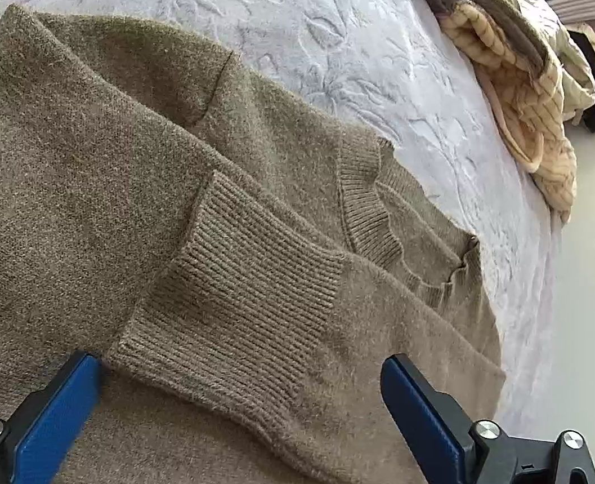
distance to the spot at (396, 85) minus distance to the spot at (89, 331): 136 millimetres
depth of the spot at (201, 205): 121 millimetres
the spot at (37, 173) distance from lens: 84 millimetres
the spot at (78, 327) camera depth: 90 millimetres
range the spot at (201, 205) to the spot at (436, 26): 358 millimetres
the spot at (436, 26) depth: 314 millimetres
